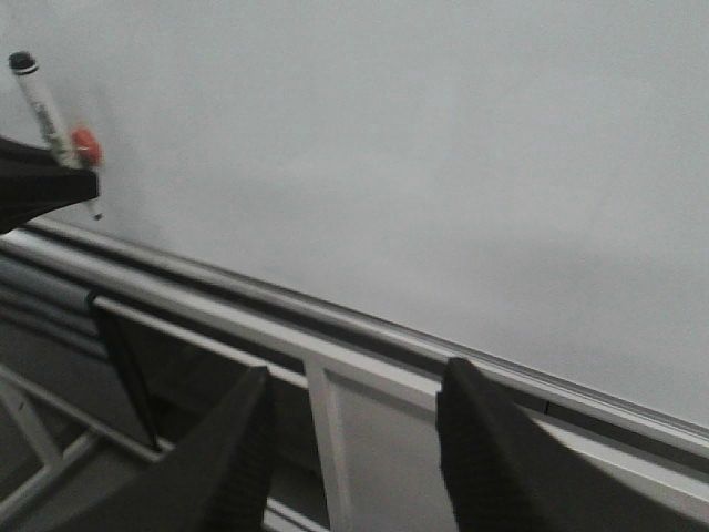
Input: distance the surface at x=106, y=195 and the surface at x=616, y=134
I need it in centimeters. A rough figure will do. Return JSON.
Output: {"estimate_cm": 41}
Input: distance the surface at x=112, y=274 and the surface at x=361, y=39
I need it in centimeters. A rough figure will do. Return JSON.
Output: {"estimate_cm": 38}
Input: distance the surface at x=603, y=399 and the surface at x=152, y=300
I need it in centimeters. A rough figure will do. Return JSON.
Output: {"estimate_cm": 41}
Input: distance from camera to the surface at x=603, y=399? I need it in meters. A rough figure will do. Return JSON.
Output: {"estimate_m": 0.33}
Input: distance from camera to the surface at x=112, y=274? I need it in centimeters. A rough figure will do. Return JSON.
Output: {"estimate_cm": 55}
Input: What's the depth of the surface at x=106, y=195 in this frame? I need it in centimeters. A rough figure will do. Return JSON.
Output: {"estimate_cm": 48}
